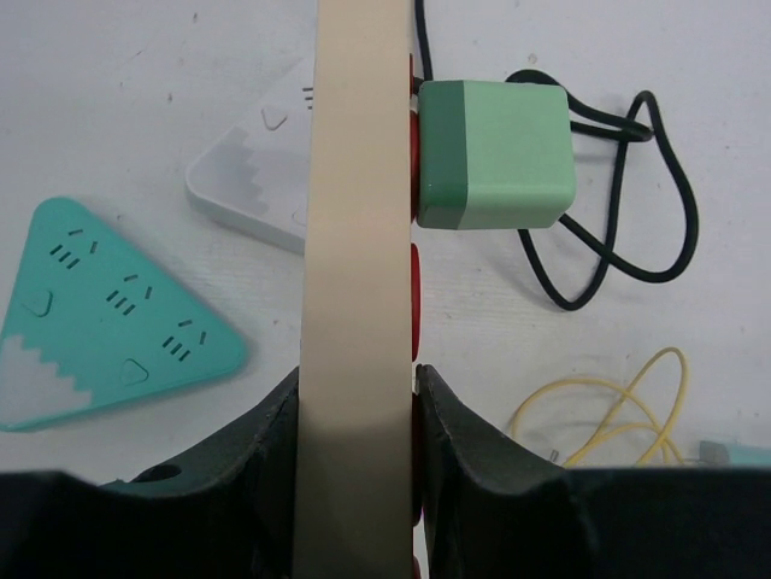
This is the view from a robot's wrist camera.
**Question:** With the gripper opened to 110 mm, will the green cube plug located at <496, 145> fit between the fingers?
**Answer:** yep

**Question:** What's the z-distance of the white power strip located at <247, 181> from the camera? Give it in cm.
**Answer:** 27.8 cm

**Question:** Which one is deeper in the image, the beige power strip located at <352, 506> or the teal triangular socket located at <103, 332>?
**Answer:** the teal triangular socket

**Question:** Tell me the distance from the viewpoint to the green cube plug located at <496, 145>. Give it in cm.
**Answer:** 13.3 cm

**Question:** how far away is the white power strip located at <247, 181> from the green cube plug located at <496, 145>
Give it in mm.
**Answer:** 188 mm

